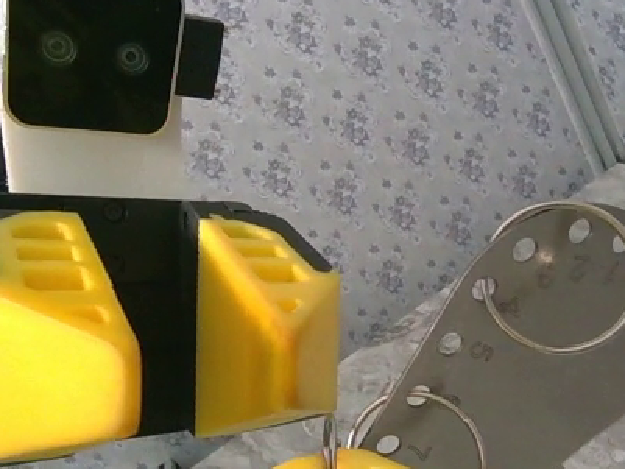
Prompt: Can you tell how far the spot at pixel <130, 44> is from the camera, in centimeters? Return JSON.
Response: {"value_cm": 16.5}

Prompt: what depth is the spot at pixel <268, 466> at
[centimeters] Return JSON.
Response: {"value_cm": 65.7}

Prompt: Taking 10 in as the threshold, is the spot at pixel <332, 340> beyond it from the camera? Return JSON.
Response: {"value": false}

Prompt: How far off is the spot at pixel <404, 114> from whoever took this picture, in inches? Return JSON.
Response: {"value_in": 30.8}

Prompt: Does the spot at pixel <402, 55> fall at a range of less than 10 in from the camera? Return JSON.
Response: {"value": false}

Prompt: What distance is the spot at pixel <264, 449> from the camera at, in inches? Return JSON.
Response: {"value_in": 27.0}

